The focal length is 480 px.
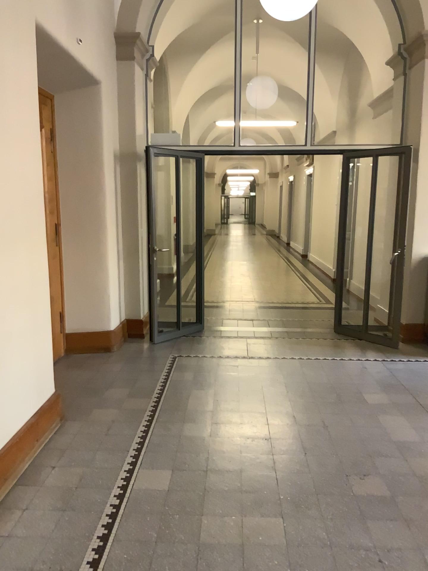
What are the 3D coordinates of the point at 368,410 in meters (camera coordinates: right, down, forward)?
(1.16, 0.98, 3.56)

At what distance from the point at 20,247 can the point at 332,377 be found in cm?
281

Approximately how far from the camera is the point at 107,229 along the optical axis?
4879 mm

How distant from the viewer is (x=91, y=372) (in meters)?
4.30

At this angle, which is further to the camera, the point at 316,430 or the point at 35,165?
the point at 316,430

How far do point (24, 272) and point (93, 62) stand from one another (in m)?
2.45

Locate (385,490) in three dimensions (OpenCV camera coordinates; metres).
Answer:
(0.93, 1.14, 2.56)

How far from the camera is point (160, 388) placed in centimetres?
394

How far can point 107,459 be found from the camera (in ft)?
9.34

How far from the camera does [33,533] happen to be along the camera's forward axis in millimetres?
2219

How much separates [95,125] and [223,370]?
8.66ft

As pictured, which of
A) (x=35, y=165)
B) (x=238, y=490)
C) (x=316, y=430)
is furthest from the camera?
(x=316, y=430)

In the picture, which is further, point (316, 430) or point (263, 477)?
point (316, 430)

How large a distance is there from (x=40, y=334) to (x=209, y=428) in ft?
4.23

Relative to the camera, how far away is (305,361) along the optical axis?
4602 mm

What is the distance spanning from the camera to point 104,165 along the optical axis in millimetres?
4797

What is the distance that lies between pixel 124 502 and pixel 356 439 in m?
1.55

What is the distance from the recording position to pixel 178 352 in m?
4.84

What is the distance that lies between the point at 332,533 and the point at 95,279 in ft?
11.1

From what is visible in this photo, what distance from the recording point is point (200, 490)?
256cm

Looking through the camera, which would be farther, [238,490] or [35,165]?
[35,165]

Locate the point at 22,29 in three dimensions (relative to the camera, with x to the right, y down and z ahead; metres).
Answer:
(-1.08, -1.42, 2.69)

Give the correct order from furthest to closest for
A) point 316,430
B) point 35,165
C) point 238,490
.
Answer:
point 316,430 → point 35,165 → point 238,490
